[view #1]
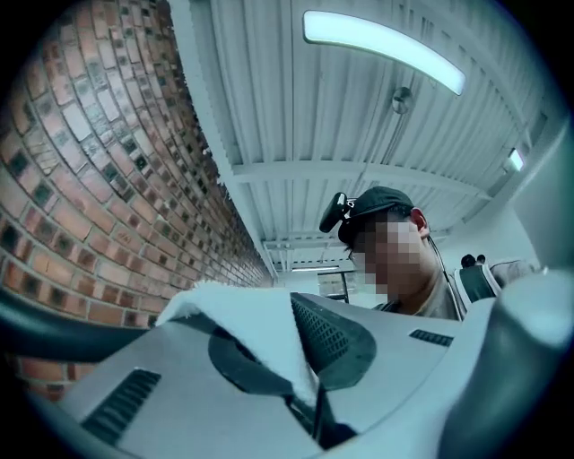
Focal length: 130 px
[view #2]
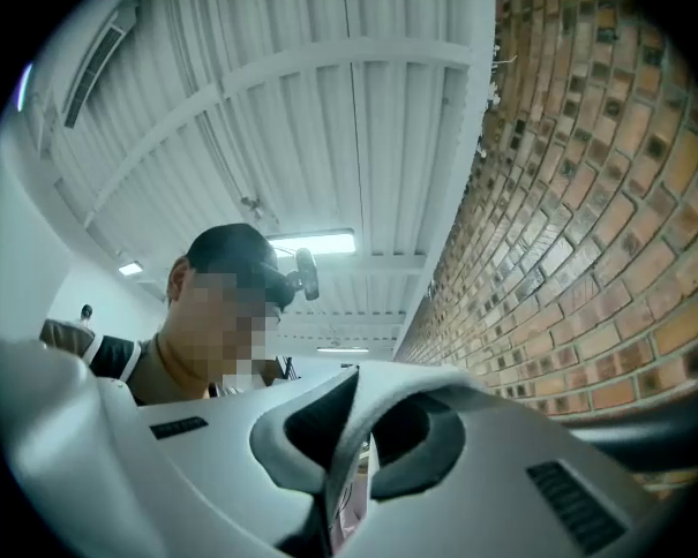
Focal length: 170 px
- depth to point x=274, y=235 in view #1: 9.1 ft
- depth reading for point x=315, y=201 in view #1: 6.4 ft
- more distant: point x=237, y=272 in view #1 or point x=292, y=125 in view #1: point x=237, y=272 in view #1
